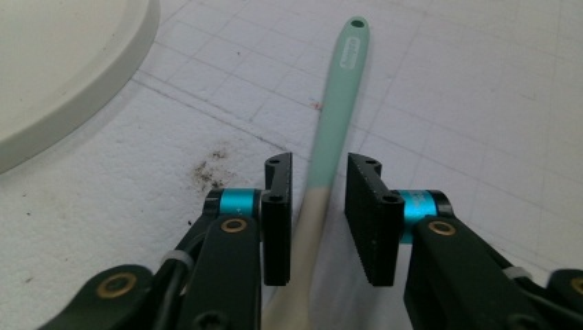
- Is it point (x=222, y=117) or point (x=362, y=22) that's farther from the camera?
- My answer is point (x=362, y=22).
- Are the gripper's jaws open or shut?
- Open.
- Estimate depth: the handle at (x=337, y=109). Report lengths in millimetres. A rough figure will do.
- Roughly 134 mm from the viewpoint.
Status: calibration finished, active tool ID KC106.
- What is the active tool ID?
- The active tool ID is KC106.
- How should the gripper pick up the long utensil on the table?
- Close the jaws around its handle.
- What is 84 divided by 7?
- 12
- How far is point (x=189, y=191) from me, looking through this camera? Report lengths in millimetres. A rough figure will do.
- Maybe 113 mm.
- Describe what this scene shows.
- Two black gripper jaws with bright blue bands reach over a white surface marked with faint grid lines. A slim utensil in mint green and beige lies between them. Part of a round white object is at the upper left, and there are some dark specks on the surface.
